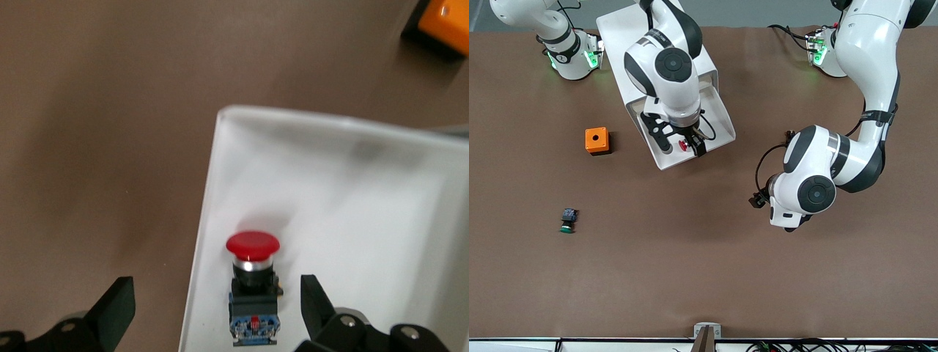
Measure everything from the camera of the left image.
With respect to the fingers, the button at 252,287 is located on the right.
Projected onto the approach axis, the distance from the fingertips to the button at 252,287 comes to 50 mm.
